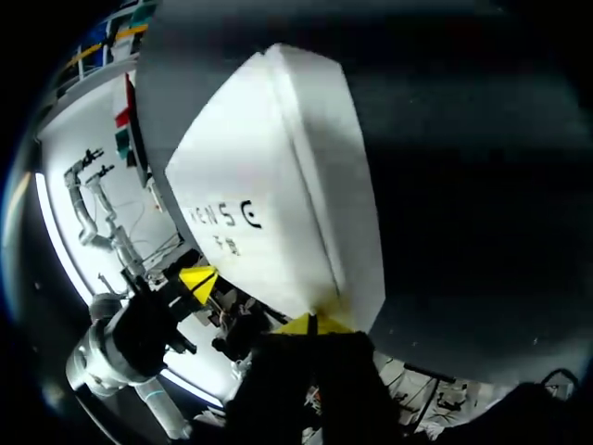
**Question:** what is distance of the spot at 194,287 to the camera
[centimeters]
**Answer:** Roughly 18.4 centimeters.

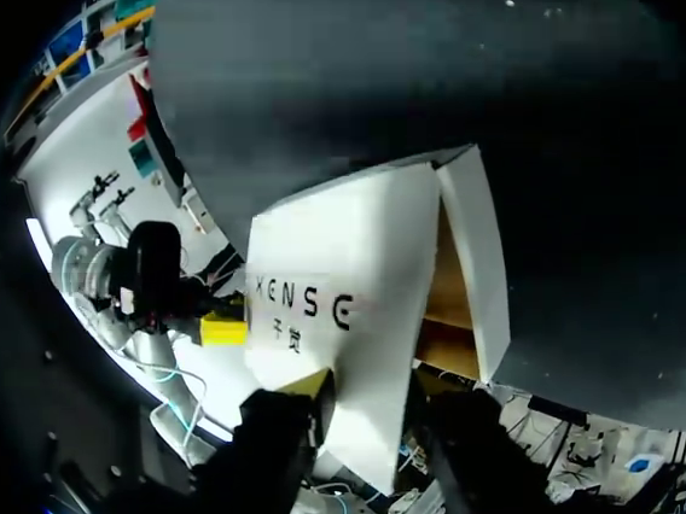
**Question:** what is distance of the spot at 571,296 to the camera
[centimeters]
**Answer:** Roughly 9.2 centimeters.

